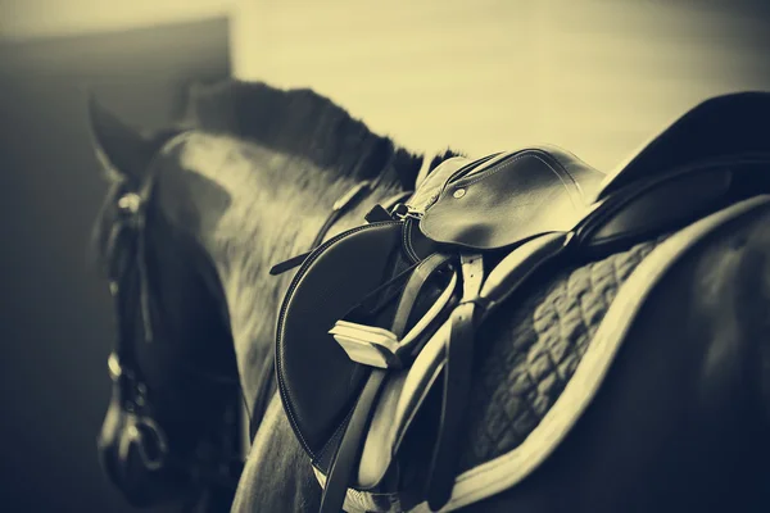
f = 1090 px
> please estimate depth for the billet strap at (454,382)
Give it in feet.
Around 4.3 feet.
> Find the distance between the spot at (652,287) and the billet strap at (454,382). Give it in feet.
They're about 0.9 feet apart.
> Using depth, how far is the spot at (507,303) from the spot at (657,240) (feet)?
Approximately 0.6 feet.
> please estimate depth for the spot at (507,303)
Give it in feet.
Roughly 4.5 feet from the viewpoint.
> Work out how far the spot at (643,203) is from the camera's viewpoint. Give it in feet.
Roughly 4.3 feet from the viewpoint.
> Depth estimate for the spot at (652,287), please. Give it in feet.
Looks like 4.1 feet.
